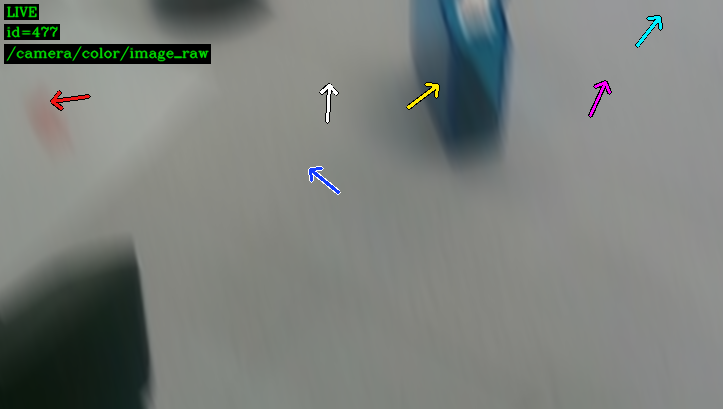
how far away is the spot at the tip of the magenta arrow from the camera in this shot 23.6 centimetres
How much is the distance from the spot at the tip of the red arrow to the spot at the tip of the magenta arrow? 23.6 centimetres
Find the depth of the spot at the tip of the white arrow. 25.3 centimetres
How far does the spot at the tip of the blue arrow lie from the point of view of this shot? 22.9 centimetres
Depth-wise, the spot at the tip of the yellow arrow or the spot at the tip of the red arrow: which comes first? The spot at the tip of the yellow arrow
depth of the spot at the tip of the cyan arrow 25.3 centimetres
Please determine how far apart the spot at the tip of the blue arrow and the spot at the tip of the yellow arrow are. 5.8 centimetres
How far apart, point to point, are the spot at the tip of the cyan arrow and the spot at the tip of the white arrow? 14.6 centimetres
